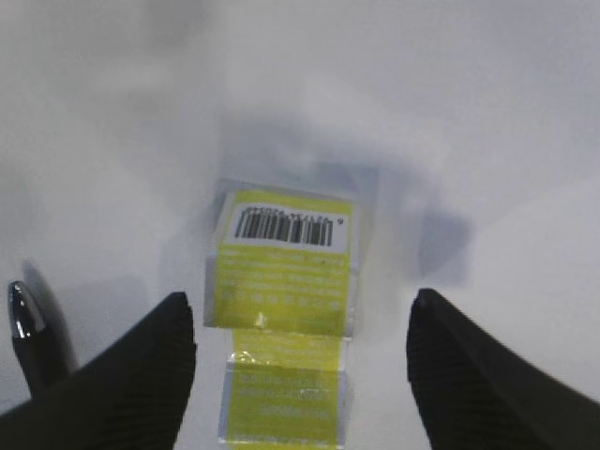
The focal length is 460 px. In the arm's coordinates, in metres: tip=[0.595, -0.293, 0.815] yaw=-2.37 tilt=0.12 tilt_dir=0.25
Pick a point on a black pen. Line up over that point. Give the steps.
Black pen: at (36, 346)
Going straight down, the gripper lands at: (297, 304)
Gap right in the picture: about -0.082 m
Gap up in the picture: about -0.025 m
Picture right, in the arm's axes = (cos(yaw), sin(yaw)) = (cos(-2.37), sin(-2.37)) = (-0.717, -0.697)
Picture up, in the arm's axes = (-sin(yaw), cos(yaw)) = (0.697, -0.717)
Move = gap right * picture right + gap up * picture up = -0.082 * (-0.717, -0.697) + (-0.025) * (0.697, -0.717) = (0.041, 0.075) m
Target = tip + move = (0.595, -0.293) + (0.041, 0.075) = (0.636, -0.218) m
Length of the move = sqrt(0.041^2 + 0.075^2) = 0.085 m
Lined up already (within 0.02 m)? 0.085 >= 0.02, so no
